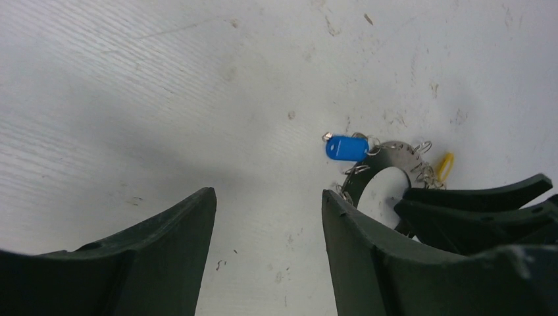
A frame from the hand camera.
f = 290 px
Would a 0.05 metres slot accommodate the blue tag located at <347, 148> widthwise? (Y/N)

Y

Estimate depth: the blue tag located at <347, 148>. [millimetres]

About 255 millimetres.

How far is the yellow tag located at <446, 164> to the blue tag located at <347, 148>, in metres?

Straight line: 0.172 metres.

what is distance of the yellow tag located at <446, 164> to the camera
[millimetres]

Close to 347 millimetres.

